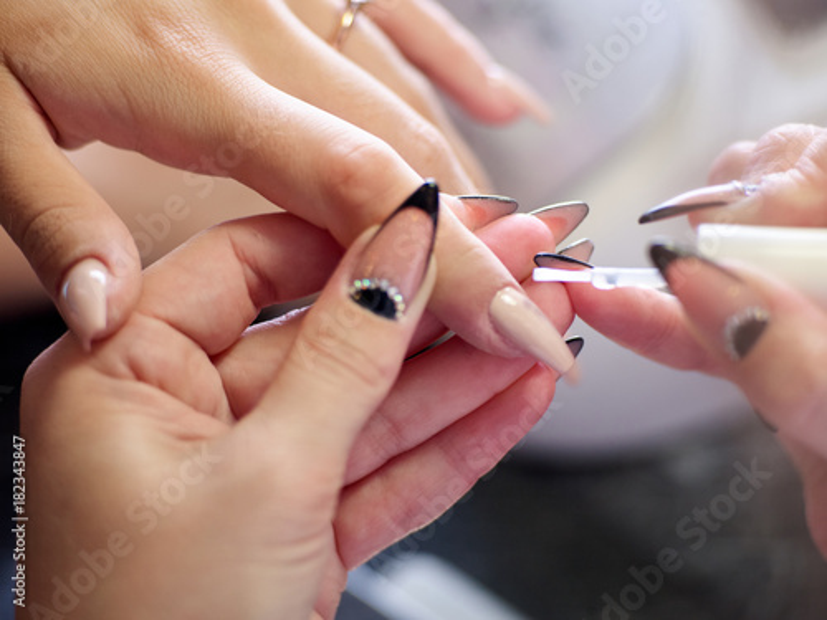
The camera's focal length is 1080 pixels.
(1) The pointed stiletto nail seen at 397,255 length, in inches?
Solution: 1.0 in
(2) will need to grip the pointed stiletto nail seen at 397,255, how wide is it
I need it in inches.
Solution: 0.4 in
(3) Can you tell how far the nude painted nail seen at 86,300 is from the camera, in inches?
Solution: 7.5 in
